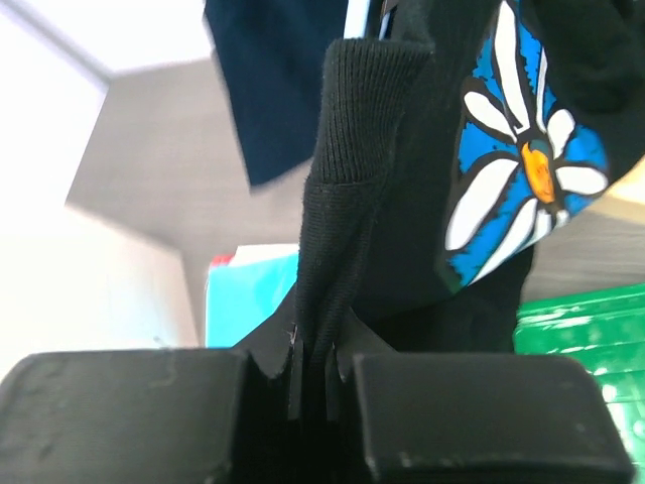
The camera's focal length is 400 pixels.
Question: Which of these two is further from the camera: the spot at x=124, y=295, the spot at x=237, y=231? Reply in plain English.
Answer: That would be the spot at x=237, y=231.

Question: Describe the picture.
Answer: A dark gripper holds a bunched-up black garment with a white, blue and orange flower design, with a navy cloth, a light blue item and a green plastic object behind it.

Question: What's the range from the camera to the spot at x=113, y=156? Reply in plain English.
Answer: I'd say 81.9 cm.

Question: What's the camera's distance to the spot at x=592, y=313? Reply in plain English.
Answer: Estimated at 39.6 cm.

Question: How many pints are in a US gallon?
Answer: There are 8 pints in a US gallon.

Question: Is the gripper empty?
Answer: No, it's holding fabric.

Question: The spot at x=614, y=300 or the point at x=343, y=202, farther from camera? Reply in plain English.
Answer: The spot at x=614, y=300, it's more distant.

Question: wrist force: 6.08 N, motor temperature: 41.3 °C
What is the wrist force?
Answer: The wrist force is 6.08 N.

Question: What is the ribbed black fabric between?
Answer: The ribbed black fabric is between the gripper's two jaws.

